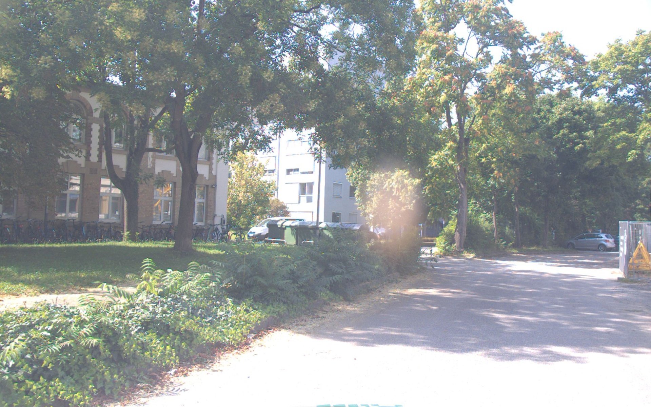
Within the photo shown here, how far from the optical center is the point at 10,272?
1089 centimetres

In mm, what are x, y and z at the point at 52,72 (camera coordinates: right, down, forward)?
(-4197, -1836, 8243)

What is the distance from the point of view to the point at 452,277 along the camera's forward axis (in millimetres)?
16650

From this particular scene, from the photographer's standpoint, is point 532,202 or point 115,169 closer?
point 115,169

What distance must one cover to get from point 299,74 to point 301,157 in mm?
51865

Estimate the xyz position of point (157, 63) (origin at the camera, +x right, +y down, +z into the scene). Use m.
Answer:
(-2.68, -2.01, 8.46)

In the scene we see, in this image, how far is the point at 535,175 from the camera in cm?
3600

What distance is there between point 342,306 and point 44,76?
5944 millimetres

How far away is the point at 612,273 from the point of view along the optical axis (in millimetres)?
21247

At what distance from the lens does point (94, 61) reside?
8.56 meters

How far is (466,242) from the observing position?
3016cm

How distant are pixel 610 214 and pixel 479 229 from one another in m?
32.2

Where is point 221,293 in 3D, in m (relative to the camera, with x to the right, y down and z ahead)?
(-1.57, 1.28, 7.90)

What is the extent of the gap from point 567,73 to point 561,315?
2036cm

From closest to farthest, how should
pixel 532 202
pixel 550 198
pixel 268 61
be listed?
1. pixel 268 61
2. pixel 550 198
3. pixel 532 202

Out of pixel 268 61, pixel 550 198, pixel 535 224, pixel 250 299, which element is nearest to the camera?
pixel 250 299

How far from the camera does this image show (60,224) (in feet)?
81.3

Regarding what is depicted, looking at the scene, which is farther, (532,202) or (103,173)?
(532,202)

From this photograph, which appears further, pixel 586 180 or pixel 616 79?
pixel 586 180

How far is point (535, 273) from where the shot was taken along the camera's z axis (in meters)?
20.1

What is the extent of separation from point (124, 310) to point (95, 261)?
32.5ft

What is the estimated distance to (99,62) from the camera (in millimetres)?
8663

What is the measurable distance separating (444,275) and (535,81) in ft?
49.0
